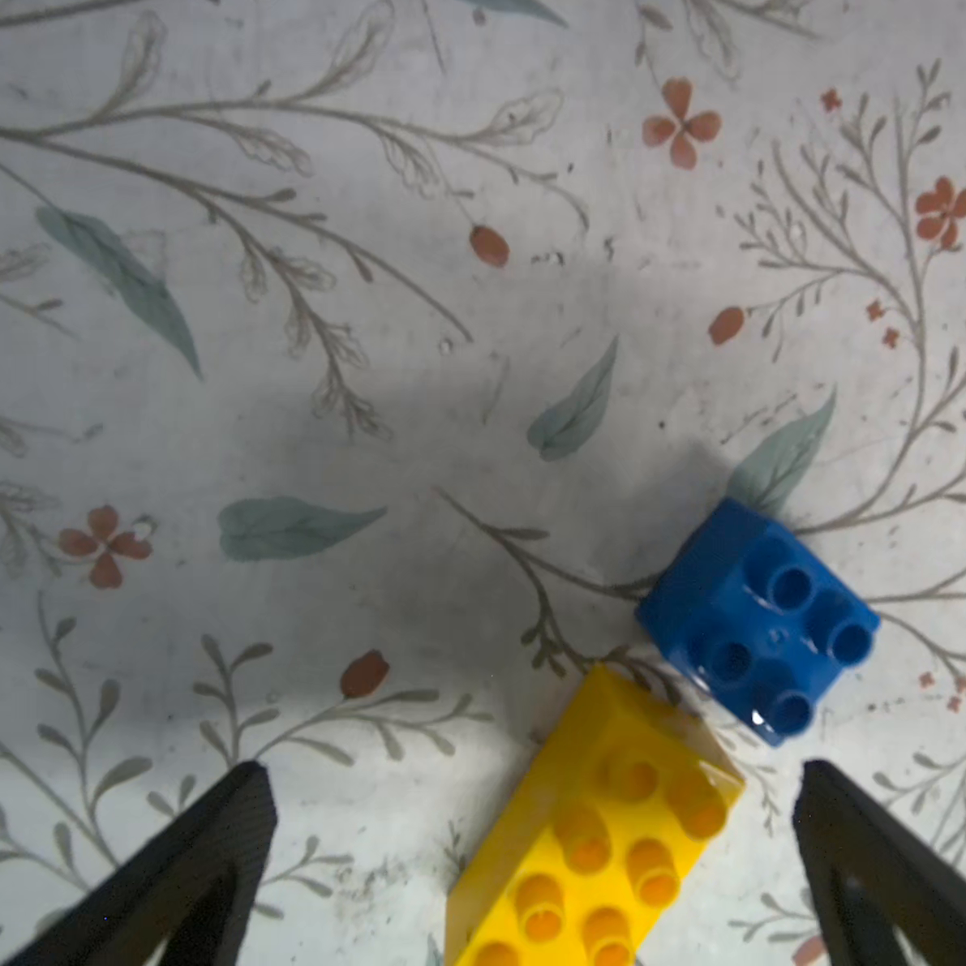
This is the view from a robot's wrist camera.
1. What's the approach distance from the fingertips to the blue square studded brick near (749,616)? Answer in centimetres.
1.7 centimetres
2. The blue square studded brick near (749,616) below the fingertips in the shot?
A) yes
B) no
B
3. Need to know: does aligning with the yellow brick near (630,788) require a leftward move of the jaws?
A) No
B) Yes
A
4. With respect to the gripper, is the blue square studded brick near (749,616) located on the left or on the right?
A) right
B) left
A
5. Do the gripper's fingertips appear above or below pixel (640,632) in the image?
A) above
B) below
B
